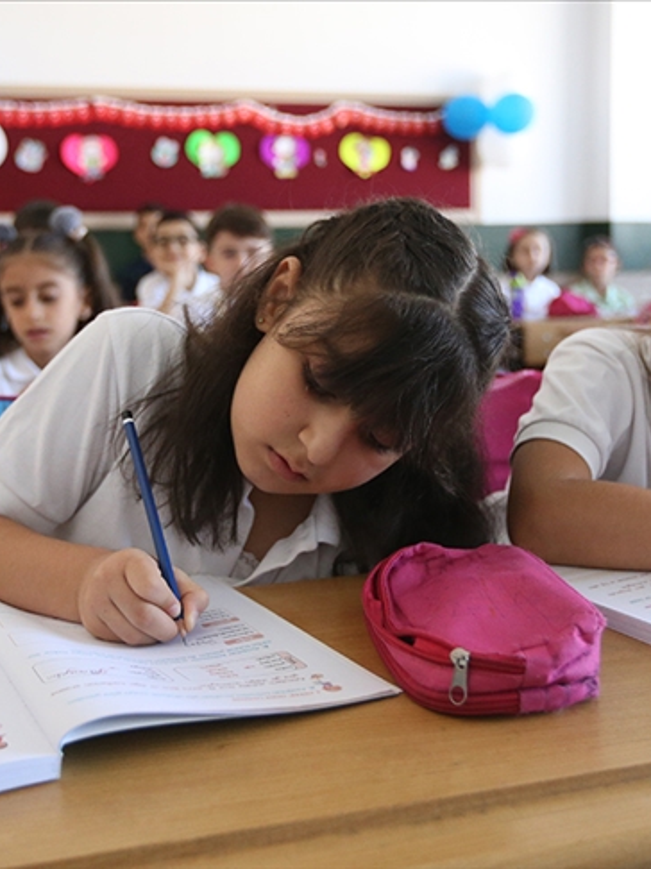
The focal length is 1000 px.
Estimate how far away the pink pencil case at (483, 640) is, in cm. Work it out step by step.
Endpoints: (367, 628), (605, 628)
Physical size ≈ 15.2 cm
Size in the image = 605 - 367 = 238 px
Distance from the camera = focal length · physical size / size in the image = 1000 · 15.2 / 238 = 63.9 cm
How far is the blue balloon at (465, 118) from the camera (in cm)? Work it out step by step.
Endpoints: (441, 118), (490, 118)
Physical size ≈ 27.8 cm
Size in the image = 490 - 441 = 49 px
Distance from the camera = focal length · physical size / size in the image = 1000 · 27.8 / 49 = 567.3 cm
